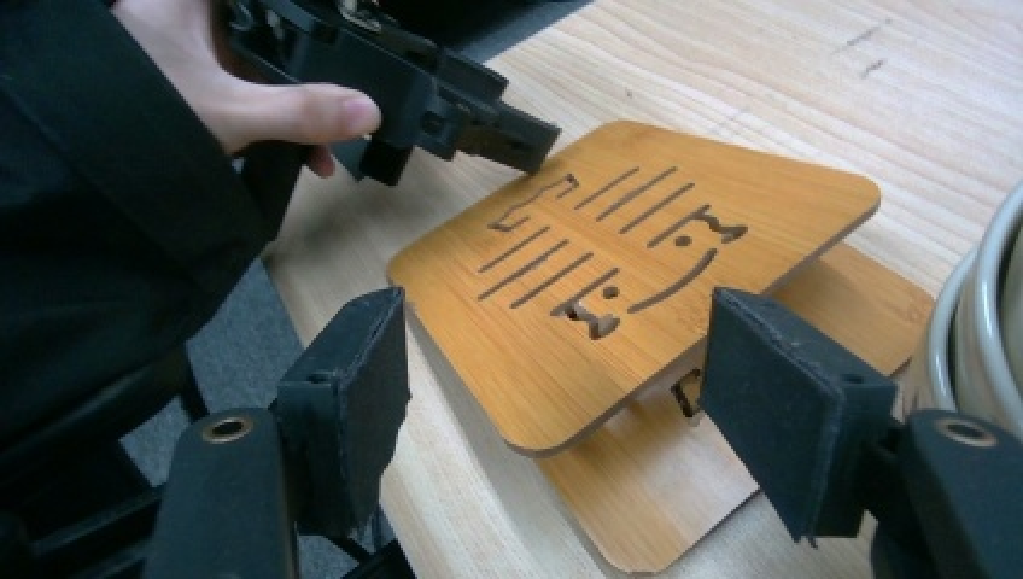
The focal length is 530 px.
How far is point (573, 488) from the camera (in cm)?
16.8
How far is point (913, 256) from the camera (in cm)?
19.5
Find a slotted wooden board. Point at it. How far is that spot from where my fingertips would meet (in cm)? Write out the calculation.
Where the fingertips would meet: pixel (551, 320), depth ≈ 11.2 cm
Slotted wooden board: pixel (558, 283), depth ≈ 18.4 cm
Forward = object depth - fingertip depth = 18.4 - 11.2 = 7.2 cm
Right of the fingertips ≈ 0.8 cm
Down from the fingertips ≈ -0.9 cm
Total distance = sqrt(forward^2 + right^2 + down^2) = sqrt(7.2^2 + 0.8^2 + (-0.9)^2) = 7.3 cm
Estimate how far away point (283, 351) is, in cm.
98.9
